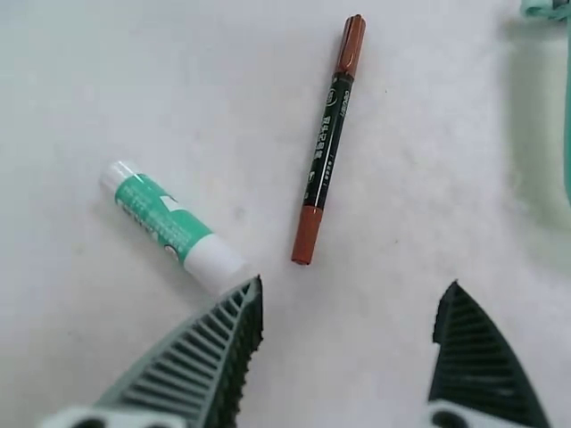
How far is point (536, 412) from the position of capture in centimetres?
7.8

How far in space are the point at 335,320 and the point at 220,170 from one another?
89 mm

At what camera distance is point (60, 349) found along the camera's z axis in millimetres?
170

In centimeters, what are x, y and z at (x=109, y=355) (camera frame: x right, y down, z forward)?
(-7.2, 5.8, 16.7)

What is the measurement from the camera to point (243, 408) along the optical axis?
15.4cm

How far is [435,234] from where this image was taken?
173mm

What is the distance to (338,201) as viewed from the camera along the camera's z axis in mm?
184

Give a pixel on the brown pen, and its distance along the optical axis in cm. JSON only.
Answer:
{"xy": [327, 144], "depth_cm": 18.6}

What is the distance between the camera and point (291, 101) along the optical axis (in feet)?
0.683

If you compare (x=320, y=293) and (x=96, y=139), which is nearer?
(x=320, y=293)

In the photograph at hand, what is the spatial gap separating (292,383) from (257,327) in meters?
0.051

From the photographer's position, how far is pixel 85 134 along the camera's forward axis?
214 millimetres

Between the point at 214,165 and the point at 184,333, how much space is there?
11.2 centimetres

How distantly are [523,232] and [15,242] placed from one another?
22.9 centimetres

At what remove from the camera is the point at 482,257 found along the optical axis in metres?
0.167

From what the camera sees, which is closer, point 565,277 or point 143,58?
point 565,277

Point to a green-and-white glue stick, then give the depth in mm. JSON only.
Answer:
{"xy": [169, 231], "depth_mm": 168}

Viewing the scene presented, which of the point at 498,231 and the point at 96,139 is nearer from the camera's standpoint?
the point at 498,231

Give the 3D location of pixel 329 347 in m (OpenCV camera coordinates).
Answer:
(0.018, 0.052, 0.160)
